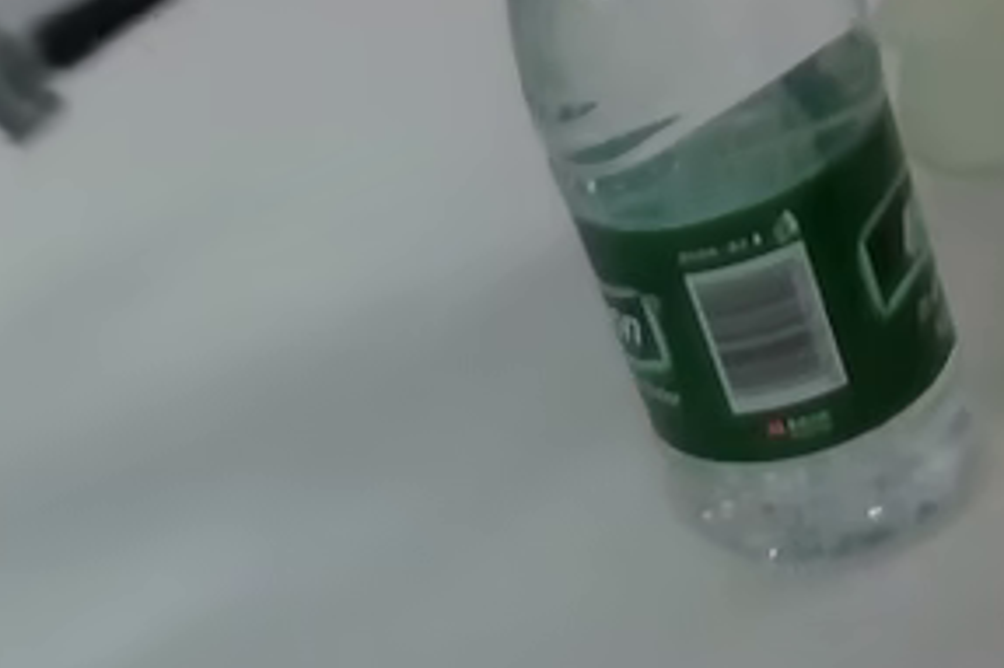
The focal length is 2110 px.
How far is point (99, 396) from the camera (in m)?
0.603
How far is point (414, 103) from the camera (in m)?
0.678
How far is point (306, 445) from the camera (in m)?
0.534
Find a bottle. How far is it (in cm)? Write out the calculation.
Location: (694, 54)
Edge pixels: (548, 149), (879, 60)
Apparent size = √((879 − 548)² + (149 − 60)²) = 343 px
Physical size ≈ 5.7 cm
Depth = focal length × physical size ÷ apparent size = 2110 × 5.7 ÷ 343 = 35.1 cm
